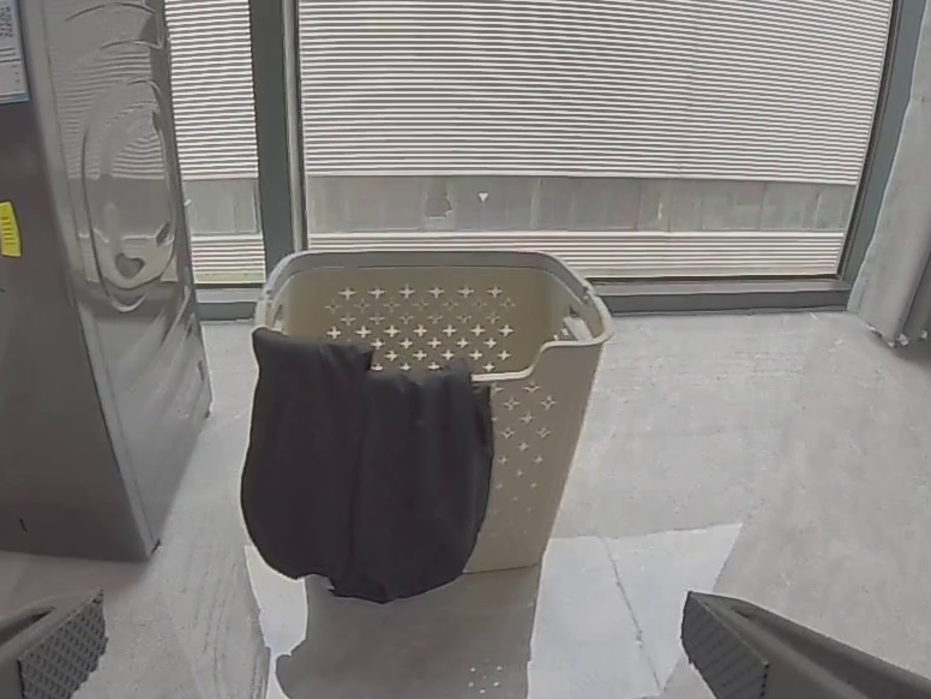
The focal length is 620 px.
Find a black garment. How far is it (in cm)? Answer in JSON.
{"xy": [364, 482], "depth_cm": 60.7}
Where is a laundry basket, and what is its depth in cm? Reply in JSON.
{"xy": [532, 328], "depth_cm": 84.0}
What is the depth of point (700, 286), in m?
1.43
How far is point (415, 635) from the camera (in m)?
0.67
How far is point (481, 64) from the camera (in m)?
1.25
